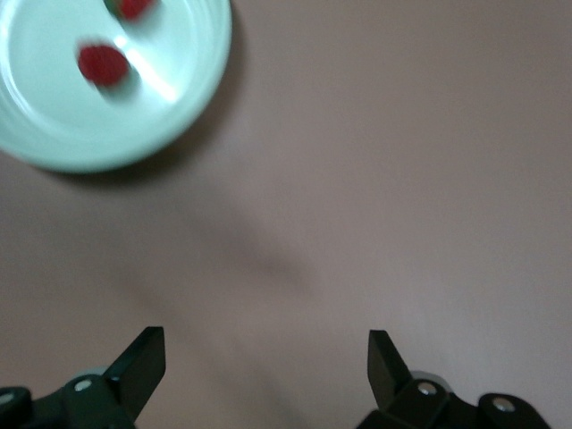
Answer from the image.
If the strawberry at column 104, row 66 is the target, which direction of camera turn would worsen the aim, left or right?
(A) left (B) right
Answer: B
Is the strip of image to the left of the plate at column 63, row 124 narrower than the strip to its right?
(A) no (B) yes
Answer: B
